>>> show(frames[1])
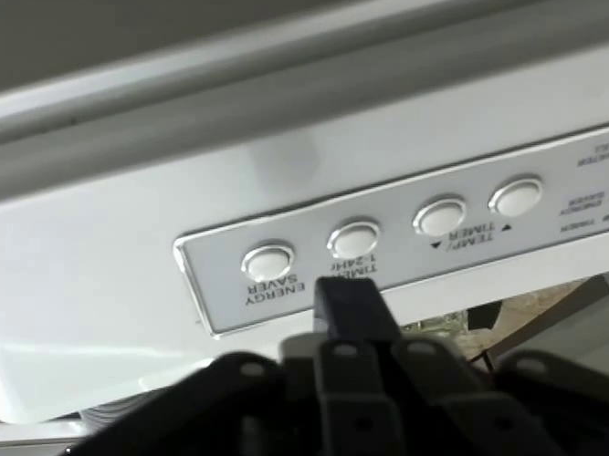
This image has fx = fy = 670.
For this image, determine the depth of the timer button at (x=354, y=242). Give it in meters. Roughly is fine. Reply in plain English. 0.19m, roughly.
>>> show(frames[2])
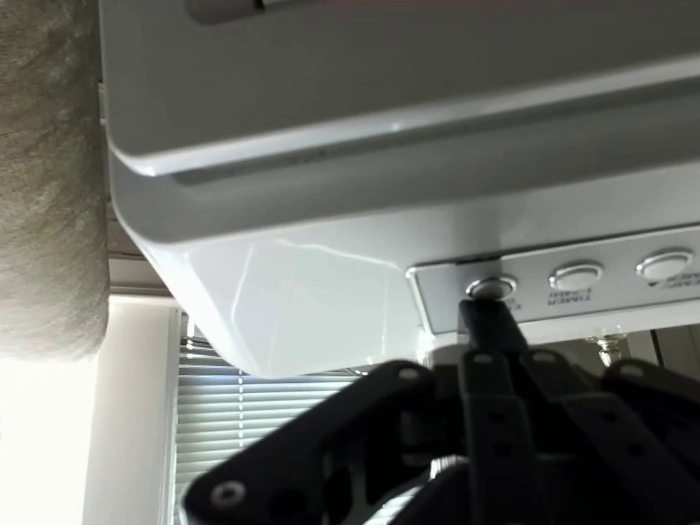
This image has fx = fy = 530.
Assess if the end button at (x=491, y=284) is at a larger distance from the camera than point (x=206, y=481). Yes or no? Yes
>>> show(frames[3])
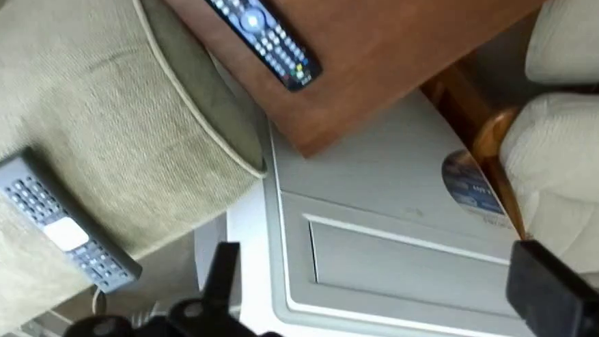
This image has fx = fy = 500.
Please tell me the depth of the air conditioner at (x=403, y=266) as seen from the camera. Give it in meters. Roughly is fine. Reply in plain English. Roughly 0.65m.
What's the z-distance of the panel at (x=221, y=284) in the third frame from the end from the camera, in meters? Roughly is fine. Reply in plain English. Roughly 0.20m from the viewpoint.
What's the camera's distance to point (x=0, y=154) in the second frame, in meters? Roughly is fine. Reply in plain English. 0.34m, roughly.
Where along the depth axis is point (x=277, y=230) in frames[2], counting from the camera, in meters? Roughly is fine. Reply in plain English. About 0.14m from the camera.
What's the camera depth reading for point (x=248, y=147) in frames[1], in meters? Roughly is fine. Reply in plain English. That's 0.16m.
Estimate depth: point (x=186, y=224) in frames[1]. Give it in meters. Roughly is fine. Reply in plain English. It's about 0.18m away.
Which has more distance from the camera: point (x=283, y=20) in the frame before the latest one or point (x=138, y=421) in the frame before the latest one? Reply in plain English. Point (x=138, y=421) in the frame before the latest one lies farther out.
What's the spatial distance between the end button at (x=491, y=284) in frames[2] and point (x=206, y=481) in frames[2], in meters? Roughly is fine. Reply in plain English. About 0.10m.
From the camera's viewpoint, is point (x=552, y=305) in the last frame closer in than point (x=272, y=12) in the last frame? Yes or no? Yes
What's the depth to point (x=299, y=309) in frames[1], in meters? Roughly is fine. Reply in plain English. It's 0.21m away.
